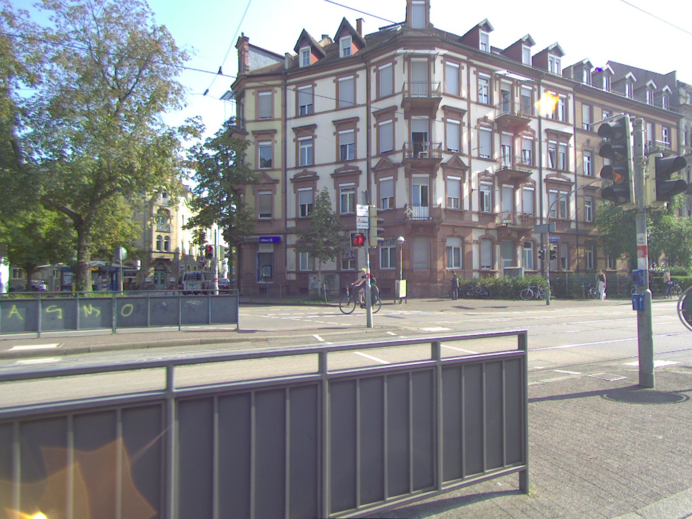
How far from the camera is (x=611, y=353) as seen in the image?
24.2 feet

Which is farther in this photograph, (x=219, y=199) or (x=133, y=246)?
(x=133, y=246)

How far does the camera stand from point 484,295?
83.1 ft

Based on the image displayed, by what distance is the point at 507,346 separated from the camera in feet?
27.2

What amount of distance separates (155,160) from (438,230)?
54.4ft

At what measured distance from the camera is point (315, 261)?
30387 mm

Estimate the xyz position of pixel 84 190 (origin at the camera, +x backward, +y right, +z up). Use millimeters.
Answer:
(-16835, -10007, 2526)

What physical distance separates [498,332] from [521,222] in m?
20.8

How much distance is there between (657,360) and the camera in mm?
6540

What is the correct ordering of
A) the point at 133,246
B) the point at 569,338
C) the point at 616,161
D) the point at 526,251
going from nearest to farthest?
the point at 616,161 → the point at 569,338 → the point at 526,251 → the point at 133,246

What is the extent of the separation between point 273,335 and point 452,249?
66.5ft

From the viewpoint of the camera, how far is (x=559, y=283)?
2666cm

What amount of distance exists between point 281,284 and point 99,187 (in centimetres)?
1596

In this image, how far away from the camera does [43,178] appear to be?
14.2 m

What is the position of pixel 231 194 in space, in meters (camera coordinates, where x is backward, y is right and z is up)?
(-29.17, -7.71, 4.21)

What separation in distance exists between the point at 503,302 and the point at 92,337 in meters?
18.1

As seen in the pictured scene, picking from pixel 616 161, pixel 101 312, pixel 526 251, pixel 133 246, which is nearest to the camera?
pixel 616 161

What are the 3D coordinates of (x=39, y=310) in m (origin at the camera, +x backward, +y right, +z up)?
(-9.73, -6.77, -1.08)

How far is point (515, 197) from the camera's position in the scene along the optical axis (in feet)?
98.7

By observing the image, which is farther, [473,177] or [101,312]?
[473,177]

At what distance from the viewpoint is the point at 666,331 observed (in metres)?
10.1

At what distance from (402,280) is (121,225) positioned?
38.7 metres

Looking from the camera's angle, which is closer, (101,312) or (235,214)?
(101,312)
